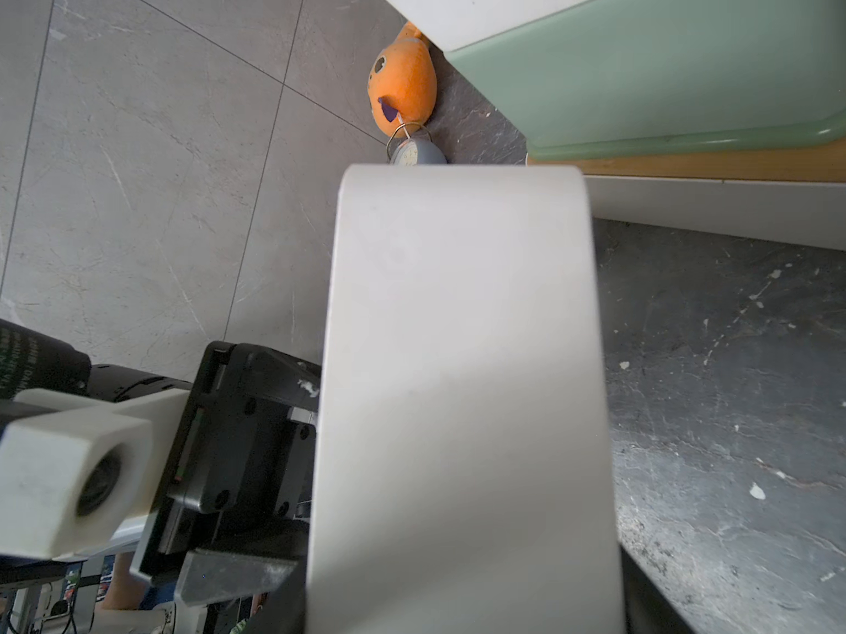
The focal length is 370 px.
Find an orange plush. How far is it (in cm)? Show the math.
Location: (402, 84)
Edge pixels: (367, 85), (434, 71)
Apparent size = sqrt((434 - 367)^2 + (85 - 71)^2) = 68 px
Physical size ≈ 9.7 cm
Distance from the camera = focal length * physical size / apparent size = 370 * 9.7 / 68 = 52.8 cm
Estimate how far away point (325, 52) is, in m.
0.65
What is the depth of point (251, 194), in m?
0.62
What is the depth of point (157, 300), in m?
0.57
